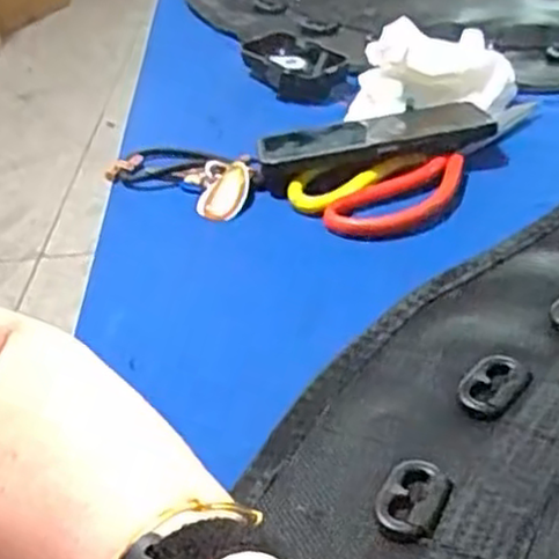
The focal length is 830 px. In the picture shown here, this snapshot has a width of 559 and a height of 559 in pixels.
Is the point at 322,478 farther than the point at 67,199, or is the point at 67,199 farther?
the point at 67,199

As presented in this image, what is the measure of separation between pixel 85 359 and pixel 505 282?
0.245 m

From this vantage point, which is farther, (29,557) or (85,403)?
(85,403)

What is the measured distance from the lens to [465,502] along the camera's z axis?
351 mm

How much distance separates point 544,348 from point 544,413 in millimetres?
47

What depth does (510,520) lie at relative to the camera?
0.342 metres

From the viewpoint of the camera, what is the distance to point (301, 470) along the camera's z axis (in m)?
0.376

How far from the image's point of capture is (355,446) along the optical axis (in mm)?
384

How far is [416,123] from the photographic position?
2.105 ft

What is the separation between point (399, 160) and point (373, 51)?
117mm

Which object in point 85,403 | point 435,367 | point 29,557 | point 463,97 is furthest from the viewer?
point 463,97

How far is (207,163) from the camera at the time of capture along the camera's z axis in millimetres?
605

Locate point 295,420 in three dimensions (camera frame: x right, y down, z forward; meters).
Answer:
(0.008, 0.069, 0.402)

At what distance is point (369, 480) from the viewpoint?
0.365 metres

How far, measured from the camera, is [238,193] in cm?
57.7

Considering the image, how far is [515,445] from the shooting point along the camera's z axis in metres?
0.375

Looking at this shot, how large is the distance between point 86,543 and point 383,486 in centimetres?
13.6

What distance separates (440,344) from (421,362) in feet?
0.055

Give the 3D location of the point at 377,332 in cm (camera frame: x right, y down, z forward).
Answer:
(5.3, 2.9, 44.7)

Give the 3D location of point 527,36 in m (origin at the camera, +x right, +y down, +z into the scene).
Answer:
(0.214, -0.209, 0.733)

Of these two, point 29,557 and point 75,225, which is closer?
point 29,557

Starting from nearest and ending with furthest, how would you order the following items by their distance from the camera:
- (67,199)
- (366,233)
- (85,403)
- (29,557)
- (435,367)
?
1. (29,557)
2. (85,403)
3. (435,367)
4. (366,233)
5. (67,199)

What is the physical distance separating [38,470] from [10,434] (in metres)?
0.026
